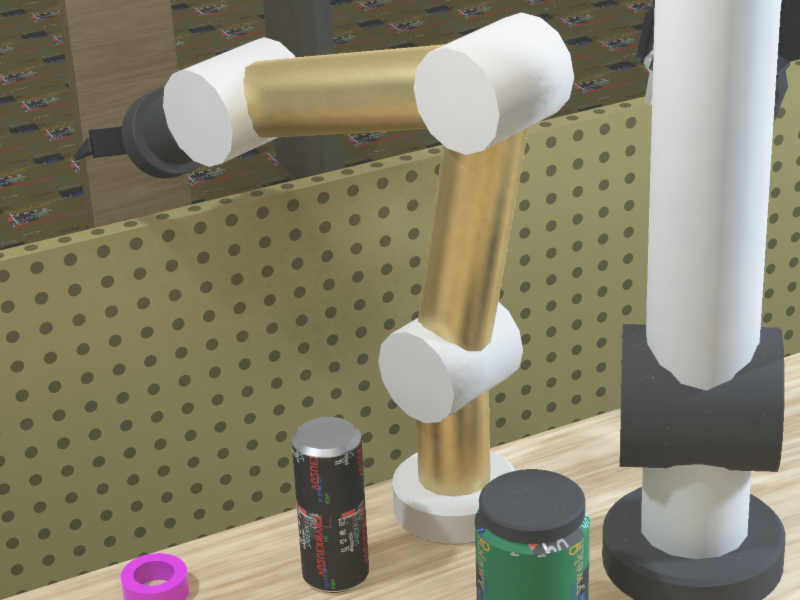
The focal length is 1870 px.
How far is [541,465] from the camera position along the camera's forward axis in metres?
1.604

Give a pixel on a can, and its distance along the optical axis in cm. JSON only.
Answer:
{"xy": [330, 504], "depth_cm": 141.5}

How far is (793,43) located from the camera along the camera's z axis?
3.221 meters

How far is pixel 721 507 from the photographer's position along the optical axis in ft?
4.599

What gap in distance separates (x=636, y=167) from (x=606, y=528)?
53.2 cm

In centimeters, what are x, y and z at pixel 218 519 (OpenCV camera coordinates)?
(-17.9, 21.6, 184.0)

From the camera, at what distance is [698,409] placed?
1.349 meters

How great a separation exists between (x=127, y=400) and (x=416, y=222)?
322 mm

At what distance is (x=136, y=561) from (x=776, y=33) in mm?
641

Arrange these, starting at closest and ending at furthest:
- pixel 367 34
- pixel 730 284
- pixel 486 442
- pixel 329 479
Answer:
pixel 730 284, pixel 329 479, pixel 486 442, pixel 367 34

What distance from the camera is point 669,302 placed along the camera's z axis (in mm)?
1328

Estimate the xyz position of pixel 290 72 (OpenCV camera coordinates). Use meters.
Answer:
(-0.082, -0.171, 1.404)

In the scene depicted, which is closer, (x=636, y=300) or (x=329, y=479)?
(x=329, y=479)

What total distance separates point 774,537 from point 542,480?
0.207 meters

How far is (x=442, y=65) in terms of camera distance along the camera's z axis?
1.300m

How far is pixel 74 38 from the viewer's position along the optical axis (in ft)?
10.146

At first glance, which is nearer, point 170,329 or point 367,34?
point 170,329

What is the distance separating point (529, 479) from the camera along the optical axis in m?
1.367
